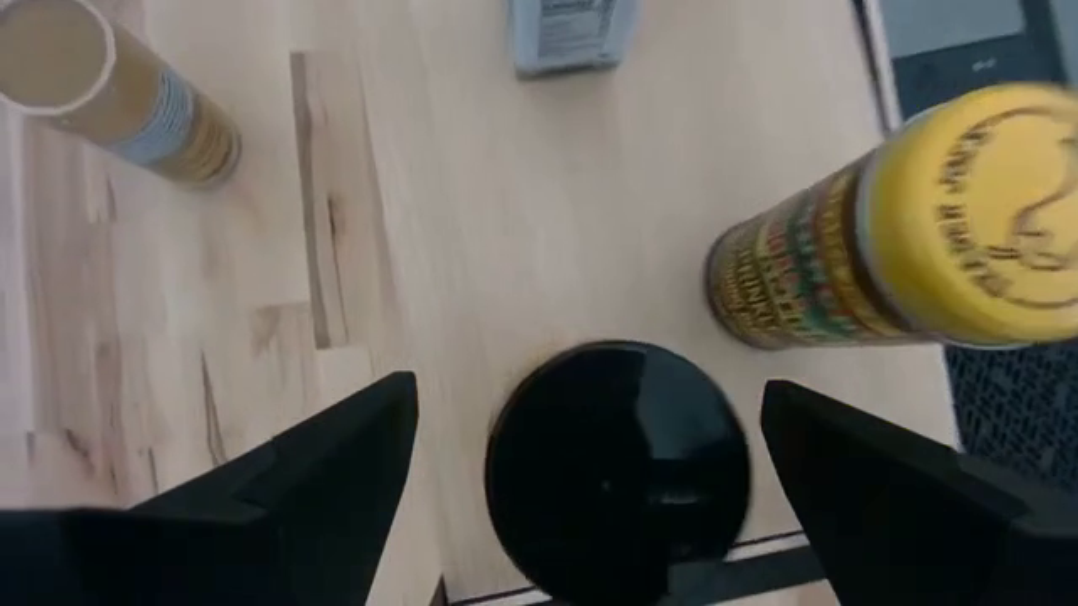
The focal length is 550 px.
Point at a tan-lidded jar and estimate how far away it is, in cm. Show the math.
Pixel: (85, 78)
Opposite edges: (91, 142), (137, 41)
Apparent size = √((137 - 91)² + (142 - 41)²) = 111 px
True size ≈ 5.3 cm
Depth = focal length × true size / apparent size = 550 × 5.3 / 111 = 26.3 cm
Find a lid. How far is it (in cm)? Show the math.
Pixel: (971, 221)
Opposite edges: (969, 95), (969, 342)
Apparent size = 342 - 95 = 247 px
True size ≈ 4.6 cm
Depth = focal length × true size / apparent size = 550 × 4.6 / 247 = 10.2 cm
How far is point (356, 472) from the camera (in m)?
0.078
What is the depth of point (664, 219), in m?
0.207
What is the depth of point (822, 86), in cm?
21.4
